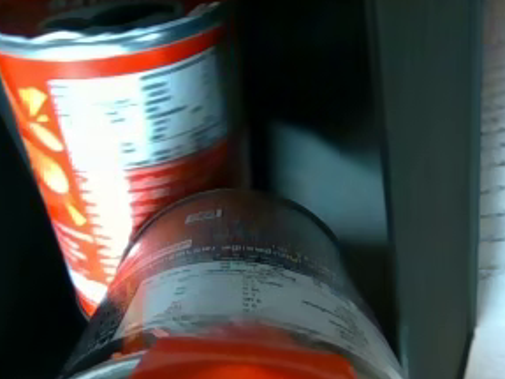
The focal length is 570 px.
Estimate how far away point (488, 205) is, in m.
0.179
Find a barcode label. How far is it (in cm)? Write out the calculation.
Position in the image: (143, 118)
Edges: (133, 74), (151, 166)
Span in pixels = sqrt((151 - 133)**2 + (166 - 74)**2) = 94 px
Physical span ~ 2.2 cm
Distance = focal length * physical span / span in pixels = 570 * 2.2 / 94 = 13.3 cm
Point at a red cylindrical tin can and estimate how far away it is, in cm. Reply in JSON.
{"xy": [111, 76], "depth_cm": 12.1}
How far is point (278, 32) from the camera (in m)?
0.171
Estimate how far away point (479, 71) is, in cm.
15.4
